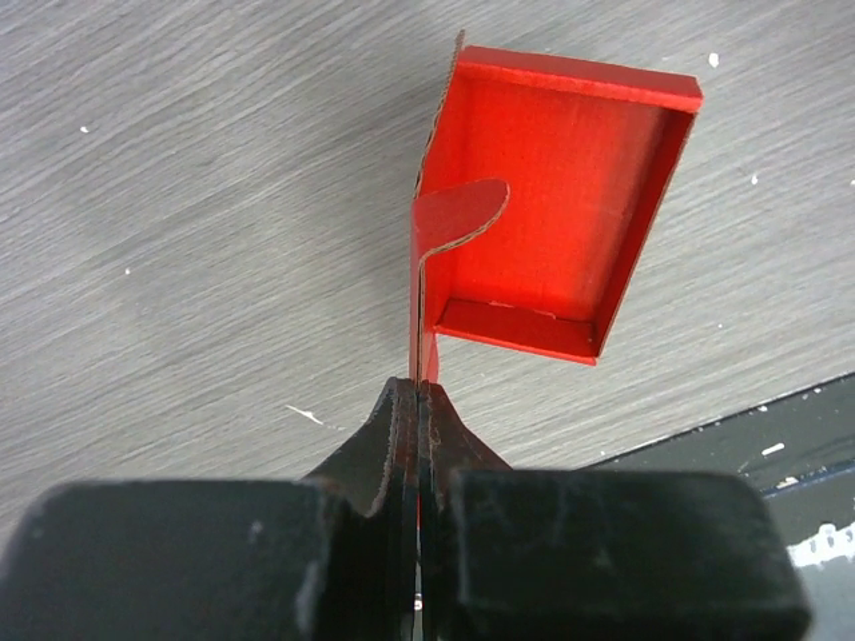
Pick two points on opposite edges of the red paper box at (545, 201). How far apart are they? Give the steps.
Real size ~ 12.4 cm
Endpoints: (511, 347), (579, 60)
Apparent size = sqrt((579 - 511)**2 + (347 - 60)**2) = 295 px
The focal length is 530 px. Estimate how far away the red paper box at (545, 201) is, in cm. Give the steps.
Distance from the camera = focal length * real size / apparent size = 530 * 12.4 / 295 = 22.3 cm
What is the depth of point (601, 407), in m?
0.305
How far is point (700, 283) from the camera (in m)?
0.278
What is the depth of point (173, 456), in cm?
32.2
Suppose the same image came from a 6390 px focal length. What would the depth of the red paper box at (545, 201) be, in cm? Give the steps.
Distance from the camera = focal length * real size / apparent size = 6390 * 12.4 / 295 = 268.6 cm
